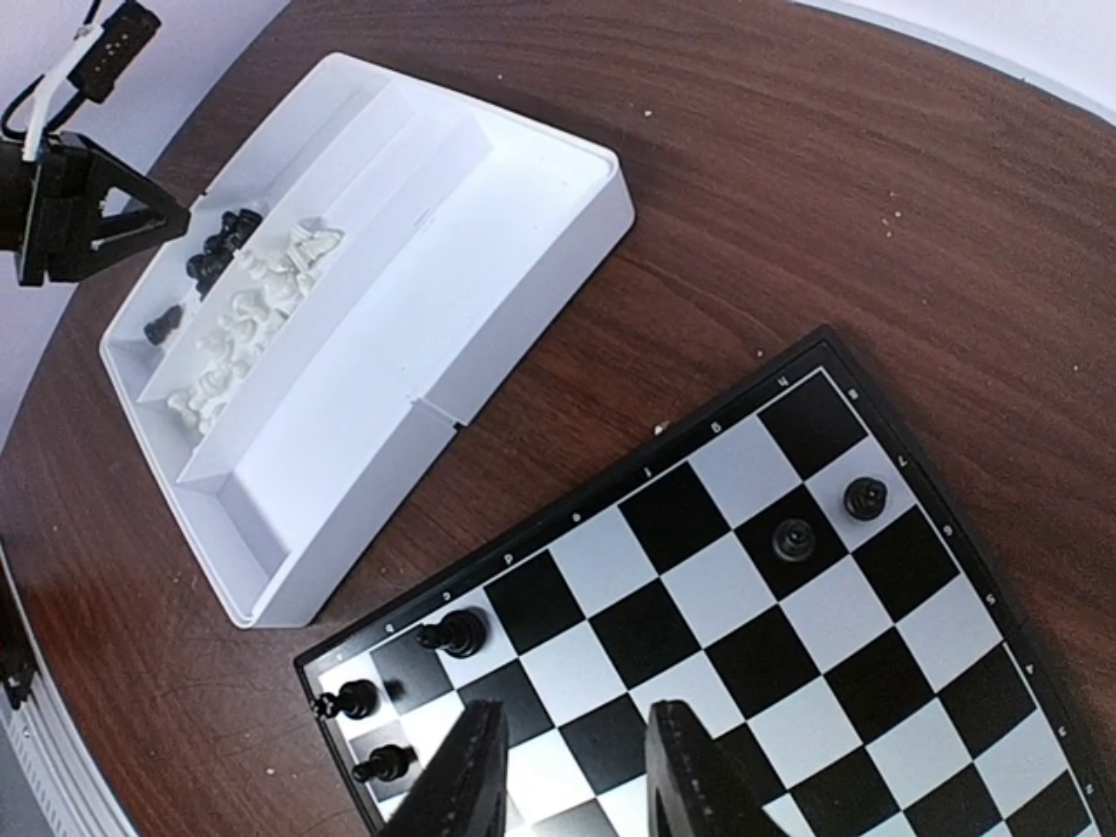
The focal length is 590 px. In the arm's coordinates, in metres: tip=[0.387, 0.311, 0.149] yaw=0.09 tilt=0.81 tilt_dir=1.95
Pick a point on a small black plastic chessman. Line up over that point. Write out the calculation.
Small black plastic chessman: at (459, 635)
Where the gripper would land: (672, 672)
Offset right in the picture ≈ -0.080 m
Offset up in the picture ≈ 0.014 m
Picture right, in the arm's axes = (cos(yaw), sin(yaw)) = (cos(0.09), sin(0.09)) = (0.996, 0.090)
Picture up, in the arm's axes = (-sin(yaw), cos(yaw)) = (-0.090, 0.996)
Move = offset right × picture right + offset up × picture up = -0.080 × (0.996, 0.090) + 0.014 × (-0.090, 0.996) = (-0.081, 0.007) m
New position = tip + move = (0.387, 0.311) + (-0.081, 0.007) = (0.306, 0.318) m
Length of the move = √((-0.081)² + 0.007²) = 0.081 m
Lined up already (within 0.02 m)? 0.081 ≥ 0.02, so no
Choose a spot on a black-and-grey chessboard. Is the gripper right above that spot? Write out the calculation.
Black-and-grey chessboard: at (869, 680)
Where the gripper would land: (672, 672)
Offset right in the picture ≈ 0.071 m
Offset up in the picture ≈ -0.009 m
Picture right, in the arm's axes = (cos(yaw), sin(yaw)) = (cos(0.09), sin(0.09)) = (0.996, 0.090)
Picture up, in the arm's axes = (-sin(yaw), cos(yaw)) = (-0.090, 0.996)
Move = offset right × picture right + offset up × picture up = 0.071 × (0.996, 0.090) + (-0.009) × (-0.090, 0.996) = (0.072, -0.003) m
New position = tip + move = (0.387, 0.311) + (0.072, -0.003) = (0.459, 0.308) m
Length of the move = √(0.072² + (-0.003)²) = 0.072 m
Lined up (within 0.02 m)? 0.072 ≥ 0.02, so no
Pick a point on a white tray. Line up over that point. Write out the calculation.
White tray: at (478, 213)
Where the gripper would land: (672, 672)
Offset right in the picture ≈ -0.087 m
Offset up in the picture ≈ 0.225 m
Picture right, in the arm's axes = (cos(yaw), sin(yaw)) = (cos(0.09), sin(0.09)) = (0.996, 0.090)
Picture up, in the arm's axes = (-sin(yaw), cos(yaw)) = (-0.090, 0.996)
Move = offset right × picture right + offset up × picture up = -0.087 × (0.996, 0.090) + 0.225 × (-0.090, 0.996) = (-0.107, 0.216) m
New position = tip + move = (0.387, 0.311) + (-0.107, 0.216) = (0.280, 0.527) m
Length of the move = √((-0.107)² + 0.216²) = 0.241 m
Lined up already (within 0.02 m)? 0.241 ≥ 0.02, so no
